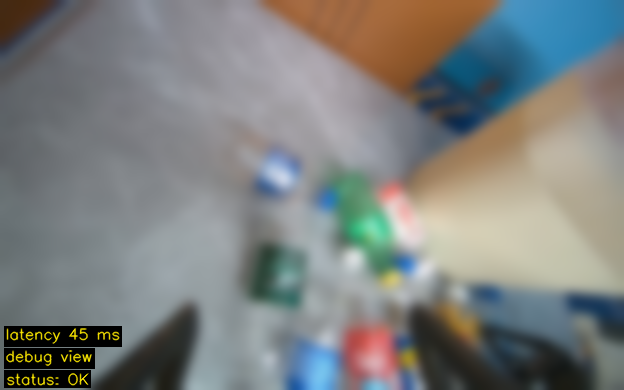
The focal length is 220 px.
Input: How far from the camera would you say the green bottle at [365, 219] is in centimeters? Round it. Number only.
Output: 30
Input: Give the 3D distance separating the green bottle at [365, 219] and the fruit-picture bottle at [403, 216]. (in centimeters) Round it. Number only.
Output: 8
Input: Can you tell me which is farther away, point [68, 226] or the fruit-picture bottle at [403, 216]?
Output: fruit-picture bottle at [403, 216]
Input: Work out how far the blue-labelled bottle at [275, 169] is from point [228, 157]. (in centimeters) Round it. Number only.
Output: 9
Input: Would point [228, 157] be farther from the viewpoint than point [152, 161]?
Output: yes
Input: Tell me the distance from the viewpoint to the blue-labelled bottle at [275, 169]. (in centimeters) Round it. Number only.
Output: 27
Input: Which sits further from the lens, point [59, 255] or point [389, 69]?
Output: point [389, 69]
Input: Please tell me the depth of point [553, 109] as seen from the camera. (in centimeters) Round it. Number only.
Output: 24
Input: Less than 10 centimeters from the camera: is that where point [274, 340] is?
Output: no
